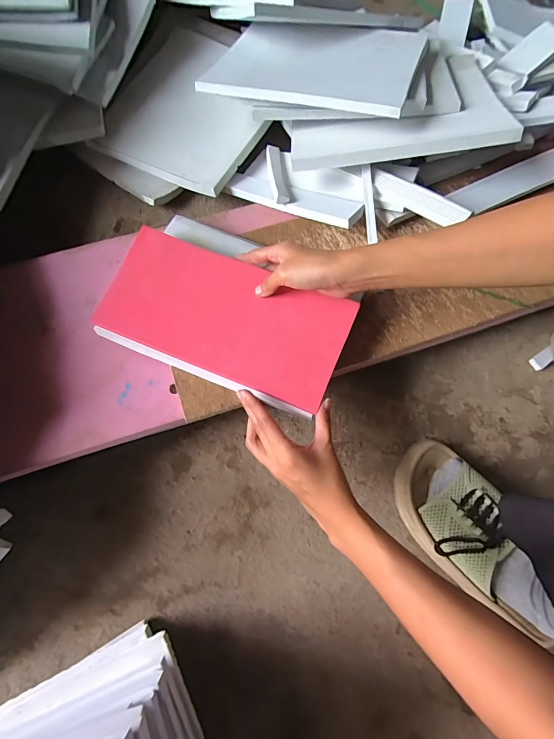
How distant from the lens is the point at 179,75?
22.42 inches

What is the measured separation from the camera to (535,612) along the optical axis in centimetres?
37.6

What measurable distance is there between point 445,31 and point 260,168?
48.2 centimetres

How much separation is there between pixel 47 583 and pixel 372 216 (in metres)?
0.59

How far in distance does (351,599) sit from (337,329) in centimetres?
31.4

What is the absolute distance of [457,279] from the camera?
0.31 meters

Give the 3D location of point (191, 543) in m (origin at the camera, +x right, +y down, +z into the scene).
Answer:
(-0.103, 0.210, 0.435)

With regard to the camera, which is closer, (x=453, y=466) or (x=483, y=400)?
(x=453, y=466)

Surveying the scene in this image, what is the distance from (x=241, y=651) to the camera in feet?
1.34

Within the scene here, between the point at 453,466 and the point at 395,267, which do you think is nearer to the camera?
the point at 395,267

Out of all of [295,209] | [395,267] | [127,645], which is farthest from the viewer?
[295,209]

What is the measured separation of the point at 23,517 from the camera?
413mm

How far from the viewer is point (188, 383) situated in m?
0.41

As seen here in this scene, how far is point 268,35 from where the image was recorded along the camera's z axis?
0.53 meters

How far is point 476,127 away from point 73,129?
1.812 feet

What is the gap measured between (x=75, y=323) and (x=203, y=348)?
7.03 inches

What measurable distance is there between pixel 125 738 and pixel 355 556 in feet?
0.67

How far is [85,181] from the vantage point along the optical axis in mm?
555

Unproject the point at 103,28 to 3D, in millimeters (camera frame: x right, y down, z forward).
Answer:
(-249, -489, 520)

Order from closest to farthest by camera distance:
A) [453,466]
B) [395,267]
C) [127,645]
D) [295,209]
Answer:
[395,267] < [127,645] < [453,466] < [295,209]

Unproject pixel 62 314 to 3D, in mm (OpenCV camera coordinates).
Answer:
(-269, -70, 455)

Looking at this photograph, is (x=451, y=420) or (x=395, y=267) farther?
(x=451, y=420)

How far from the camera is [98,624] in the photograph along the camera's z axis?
0.41 metres
